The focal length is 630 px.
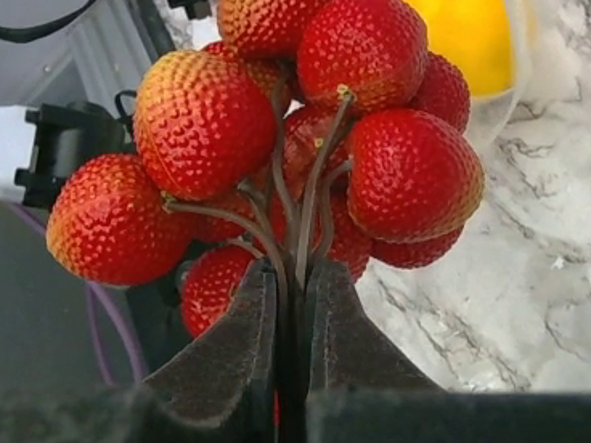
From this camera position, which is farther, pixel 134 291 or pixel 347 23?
pixel 134 291

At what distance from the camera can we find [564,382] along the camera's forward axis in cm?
37.2

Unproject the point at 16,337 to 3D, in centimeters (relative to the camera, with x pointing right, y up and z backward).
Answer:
(-28.9, -12.0, -67.6)

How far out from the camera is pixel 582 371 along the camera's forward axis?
1.206 ft

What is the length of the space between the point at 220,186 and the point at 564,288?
29.5cm

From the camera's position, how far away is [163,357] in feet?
1.826

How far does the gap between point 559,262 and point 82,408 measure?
395 mm

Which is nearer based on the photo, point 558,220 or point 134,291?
point 558,220

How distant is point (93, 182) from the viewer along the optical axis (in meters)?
0.160

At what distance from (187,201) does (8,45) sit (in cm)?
67.8

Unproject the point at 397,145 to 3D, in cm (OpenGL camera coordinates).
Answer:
(2.6, 1.9, -15.7)

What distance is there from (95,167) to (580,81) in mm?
346

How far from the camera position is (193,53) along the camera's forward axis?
160 millimetres

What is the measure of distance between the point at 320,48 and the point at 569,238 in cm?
27.9

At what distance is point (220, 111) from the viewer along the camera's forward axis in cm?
15.2

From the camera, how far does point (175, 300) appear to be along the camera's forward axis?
0.561m

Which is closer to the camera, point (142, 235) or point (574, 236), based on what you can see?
point (142, 235)

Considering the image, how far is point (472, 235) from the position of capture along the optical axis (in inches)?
16.65

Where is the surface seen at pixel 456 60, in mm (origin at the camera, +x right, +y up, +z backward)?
(95, 95, -359)

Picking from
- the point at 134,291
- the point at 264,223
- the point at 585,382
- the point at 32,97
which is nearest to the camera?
the point at 264,223

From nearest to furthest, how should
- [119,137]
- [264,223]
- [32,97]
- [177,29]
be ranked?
[264,223]
[119,137]
[177,29]
[32,97]

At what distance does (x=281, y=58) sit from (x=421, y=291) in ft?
0.923

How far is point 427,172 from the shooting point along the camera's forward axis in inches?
6.13
